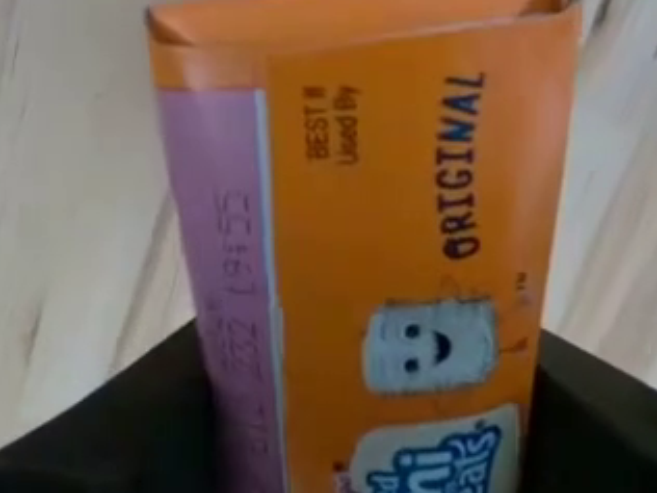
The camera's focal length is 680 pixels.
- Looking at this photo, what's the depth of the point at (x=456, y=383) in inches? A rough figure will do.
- Approximately 3 inches.
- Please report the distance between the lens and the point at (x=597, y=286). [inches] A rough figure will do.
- Approximately 8 inches.
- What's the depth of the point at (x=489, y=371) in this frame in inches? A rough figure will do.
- Approximately 3 inches.
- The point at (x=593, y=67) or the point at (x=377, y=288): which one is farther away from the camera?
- The point at (x=593, y=67).
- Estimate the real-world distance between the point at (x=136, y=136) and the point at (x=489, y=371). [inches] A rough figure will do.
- Approximately 5 inches.
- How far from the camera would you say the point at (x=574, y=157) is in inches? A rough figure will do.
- Approximately 8 inches.
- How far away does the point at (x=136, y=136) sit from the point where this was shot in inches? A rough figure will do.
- Approximately 7 inches.
